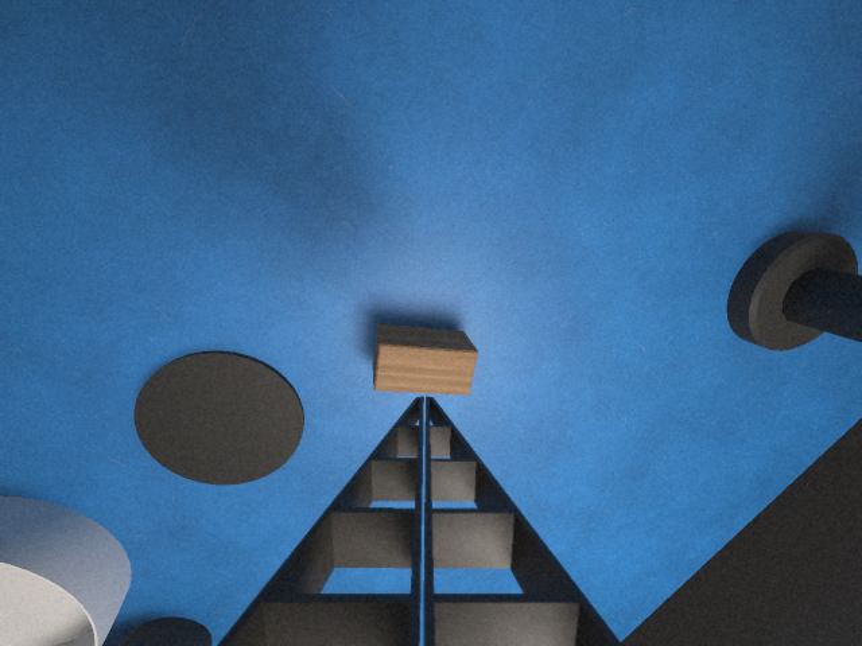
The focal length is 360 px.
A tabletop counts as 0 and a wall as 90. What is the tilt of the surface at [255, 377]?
~0°
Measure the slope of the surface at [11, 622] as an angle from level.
~0°
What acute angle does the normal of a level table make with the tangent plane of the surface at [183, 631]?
~14°
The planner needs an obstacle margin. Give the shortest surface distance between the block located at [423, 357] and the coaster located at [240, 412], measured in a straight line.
~5.3 cm
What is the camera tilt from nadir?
~22°
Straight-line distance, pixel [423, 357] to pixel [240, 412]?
~12.8 cm
